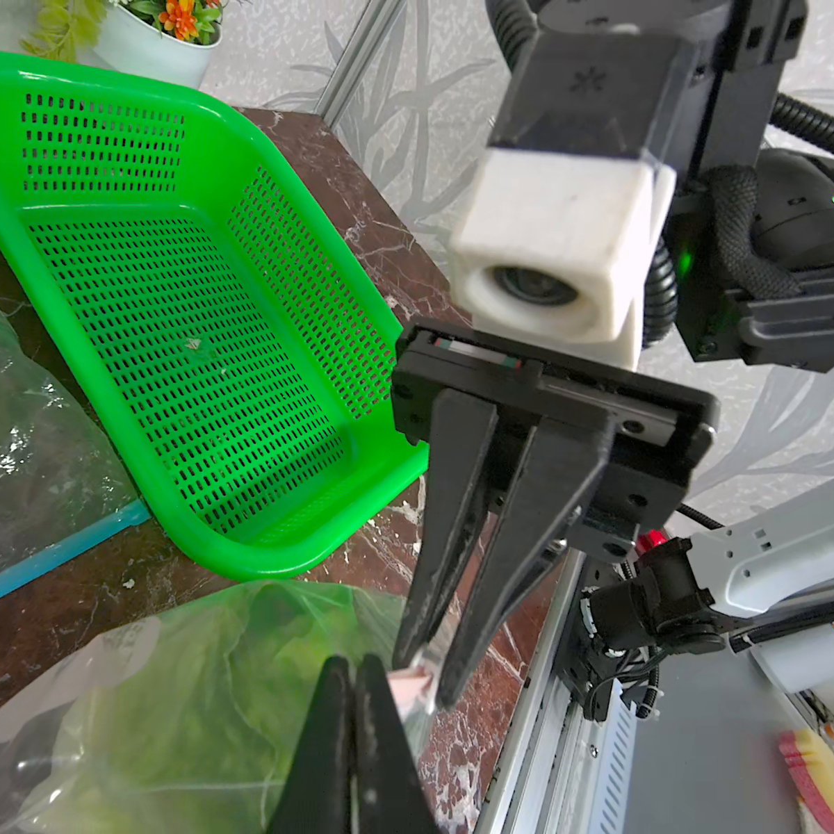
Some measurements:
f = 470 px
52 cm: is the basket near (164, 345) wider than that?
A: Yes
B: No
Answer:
B
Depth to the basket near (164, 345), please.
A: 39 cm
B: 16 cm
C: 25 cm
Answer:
A
